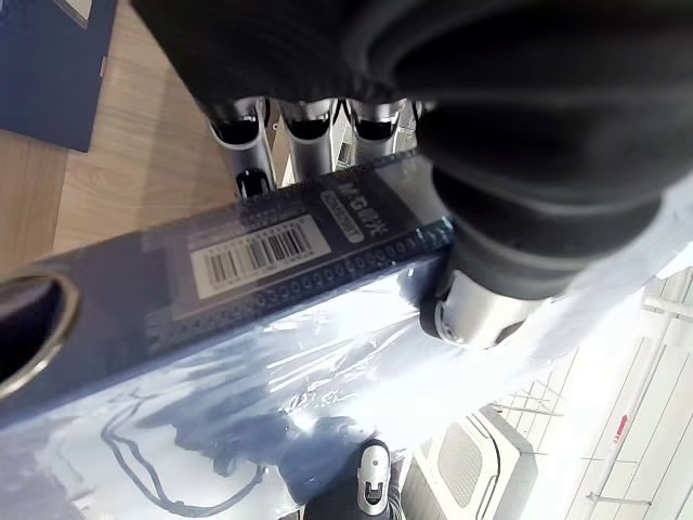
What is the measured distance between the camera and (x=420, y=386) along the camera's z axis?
141mm

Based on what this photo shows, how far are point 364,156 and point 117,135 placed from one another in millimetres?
656

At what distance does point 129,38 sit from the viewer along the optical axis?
557mm

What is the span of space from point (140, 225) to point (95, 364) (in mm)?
657

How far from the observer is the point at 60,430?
78 mm

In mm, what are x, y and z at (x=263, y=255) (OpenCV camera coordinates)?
(-25, -4, 90)

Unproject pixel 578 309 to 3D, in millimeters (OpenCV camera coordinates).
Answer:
(94, 16, 139)

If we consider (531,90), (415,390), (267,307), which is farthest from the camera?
(415,390)

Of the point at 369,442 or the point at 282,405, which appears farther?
the point at 369,442

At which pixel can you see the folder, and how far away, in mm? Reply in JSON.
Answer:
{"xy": [271, 324], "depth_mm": 79}

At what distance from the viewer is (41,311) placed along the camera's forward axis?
0.08m

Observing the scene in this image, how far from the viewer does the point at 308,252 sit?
0.09 meters

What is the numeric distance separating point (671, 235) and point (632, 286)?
3.0 centimetres

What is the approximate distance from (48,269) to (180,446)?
2.55 inches

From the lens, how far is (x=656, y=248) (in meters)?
0.12

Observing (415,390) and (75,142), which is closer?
(415,390)

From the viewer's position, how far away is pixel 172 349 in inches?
2.98

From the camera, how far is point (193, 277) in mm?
87
